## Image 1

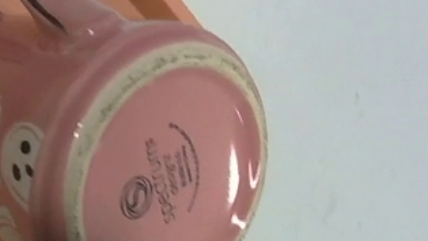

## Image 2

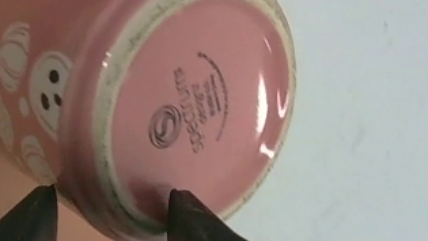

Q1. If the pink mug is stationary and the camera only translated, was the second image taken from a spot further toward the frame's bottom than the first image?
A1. Yes

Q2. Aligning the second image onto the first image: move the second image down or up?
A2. Down

